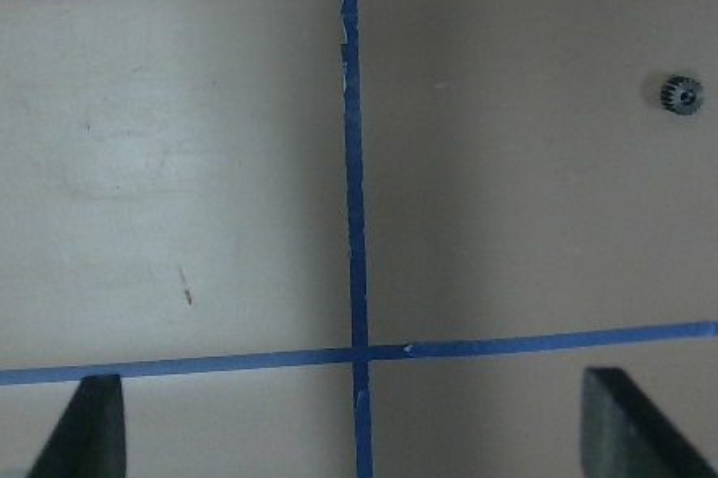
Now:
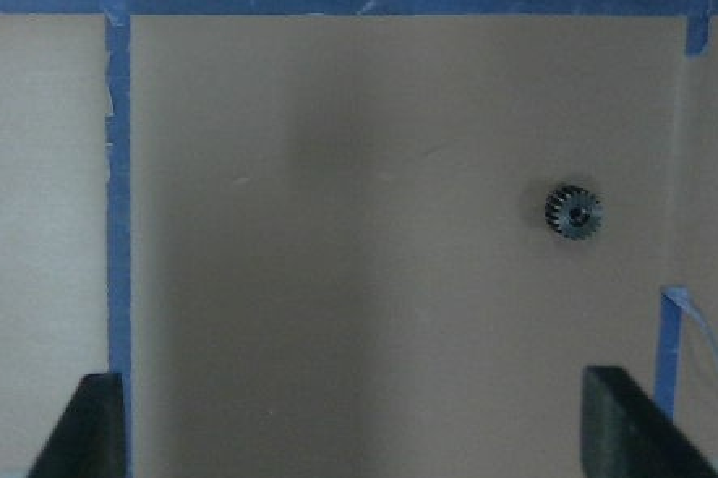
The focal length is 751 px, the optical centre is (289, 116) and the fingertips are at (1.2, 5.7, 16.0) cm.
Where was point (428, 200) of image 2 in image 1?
[575, 92]
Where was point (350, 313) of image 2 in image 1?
[521, 179]
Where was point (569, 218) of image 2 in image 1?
[680, 99]
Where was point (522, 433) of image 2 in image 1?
[648, 261]
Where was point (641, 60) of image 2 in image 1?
out of view
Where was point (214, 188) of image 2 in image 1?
[421, 92]
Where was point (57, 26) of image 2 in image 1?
out of view
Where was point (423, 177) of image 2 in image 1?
[571, 76]
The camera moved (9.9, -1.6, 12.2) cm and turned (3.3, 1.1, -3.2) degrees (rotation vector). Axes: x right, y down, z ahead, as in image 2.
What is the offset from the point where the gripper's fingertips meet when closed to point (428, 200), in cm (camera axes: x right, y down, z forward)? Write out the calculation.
Same point in image 1: (575, 92)
Lens distortion: small
Corrected for the turn = (575, 92) rotated by (-3.3, -1.1, 3.2) degrees = (558, 151)
Disparity in x = 558 − 428 = 130 px
Pixels from centre = 558 − 289 = 269 px
Depth = (focal length × move right − pixels from centre × move ahead) ÷ disparity = (751 × 9.9 − 269 × 12.2) ÷ 130 = (7434.9 − 3281.8) ÷ 130 = 4153.1 ÷ 130 = 31.9 cm
Right of the camera = (x − centre x) × depth ÷ focal length = (428 − 289) × 31.9 ÷ 751 = 5.9 cm
Down from the camera = (y − centre y) × depth ÷ focal length = (200 − 116) × 31.9 ÷ 751 = 3.6 cm
From the fingertips = (right, down, depth) − fingertips = (5.9, 3.6, 31.9) − (1.2, 5.7, 16.0) = (4.7, -2.1, 15.9) cm
Between the fingers? no
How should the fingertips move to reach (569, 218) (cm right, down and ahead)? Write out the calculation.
Same point in image 1: (680, 99)
Lens distortion: small
Corrected for the turn = (680, 99) rotated by (-3.3, -1.1, 3.2) degrees = (661, 163)
Disparity in x = 661 − 569 = 92 px
Pixels from centre = 661 − 289 = 372 px
Depth = (focal length × move right − pixels from centre × move ahead) ÷ disparity = (751 × 9.9 − 372 × 12.2) ÷ 92 = (7434.9 − 4538.4) ÷ 92 = 2896.5 ÷ 92 = 31.5 cm
Right of the camera = (x − centre x) × depth ÷ focal length = (569 − 289) × 31.5 ÷ 751 = 11.7 cm
Down from the camera = (y − centre y) × depth ÷ focal length = (218 − 116) × 31.5 ÷ 751 = 4.3 cm
From the fingertips = (right, down, depth) − fingertips = (11.7, 4.3, 31.5) − (1.2, 5.7, 16.0) = (10.5, -1.4, 15.5) cm
Between the fingers? no
